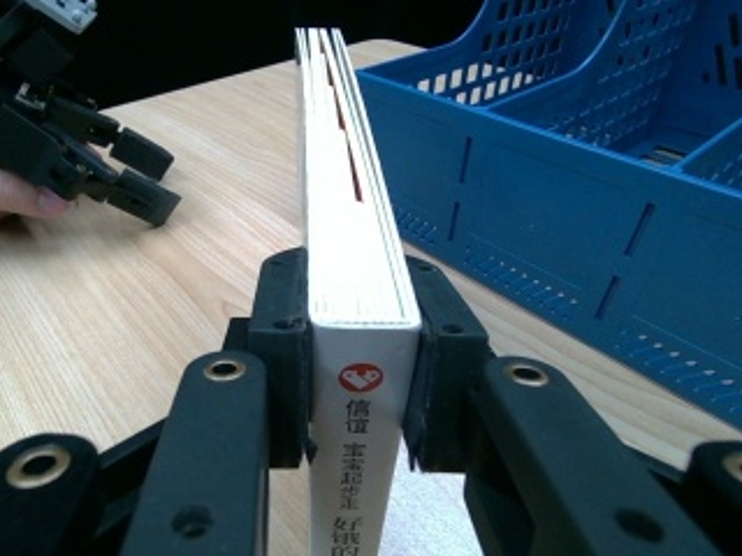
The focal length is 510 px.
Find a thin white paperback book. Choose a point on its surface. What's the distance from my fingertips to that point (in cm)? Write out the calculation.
Where the fingertips would meet: pixel (345, 307), depth ≈ 11.2 cm
Thin white paperback book: pixel (365, 320), depth ≈ 7.8 cm
Forward = object depth - fingertip depth = 7.8 - 11.2 = -3.4 cm
Right of the fingertips ≈ 0.0 cm
Down from the fingertips ≈ 0.0 cm
Straight-line distance = sqrt(forward^2 + right^2 + down^2) = sqrt((-3.4)^2 + 0.0^2 + 0.0^2) = 3.4 cm
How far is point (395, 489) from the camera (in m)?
0.186
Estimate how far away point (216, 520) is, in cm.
4.8
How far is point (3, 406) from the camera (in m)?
0.221
